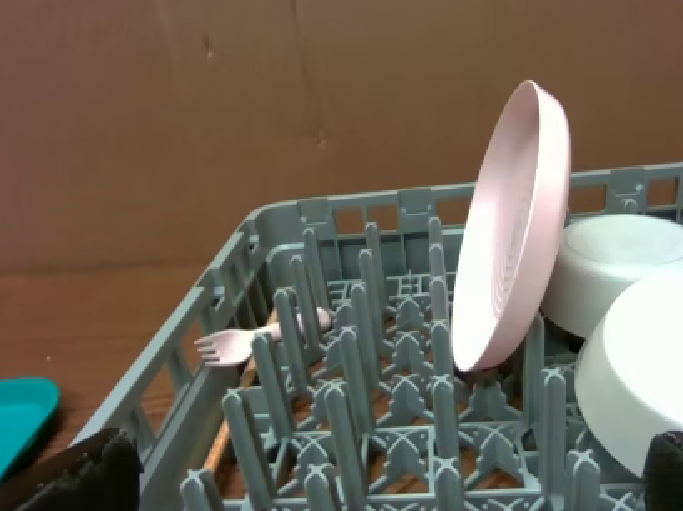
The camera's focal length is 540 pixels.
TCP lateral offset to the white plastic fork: left 114 mm
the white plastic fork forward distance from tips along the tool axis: 232 mm
